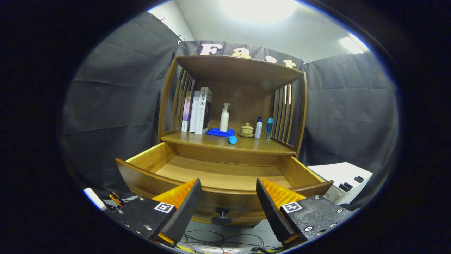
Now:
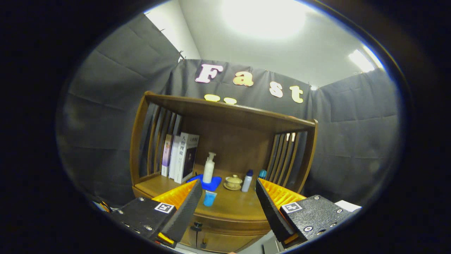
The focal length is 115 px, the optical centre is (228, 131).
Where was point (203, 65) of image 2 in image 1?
[203, 45]
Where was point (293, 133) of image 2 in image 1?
[289, 85]
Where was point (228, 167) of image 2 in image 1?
[240, 119]
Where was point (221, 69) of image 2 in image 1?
[220, 47]
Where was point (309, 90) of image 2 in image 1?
[301, 64]
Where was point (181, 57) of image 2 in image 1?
[179, 40]
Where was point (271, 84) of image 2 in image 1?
[267, 57]
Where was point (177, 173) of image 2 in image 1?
[198, 124]
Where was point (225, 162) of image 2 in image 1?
[237, 115]
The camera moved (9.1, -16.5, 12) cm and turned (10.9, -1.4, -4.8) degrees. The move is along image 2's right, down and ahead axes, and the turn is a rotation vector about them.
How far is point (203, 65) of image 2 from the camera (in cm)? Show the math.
In image 1: (203, 45)
Lens distortion: too large to triangulate
Depth by eye ≈ 105.8 cm
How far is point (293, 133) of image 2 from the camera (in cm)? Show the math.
In image 1: (289, 85)
Lens distortion: too large to triangulate
Depth by eye ≈ 42.2 cm
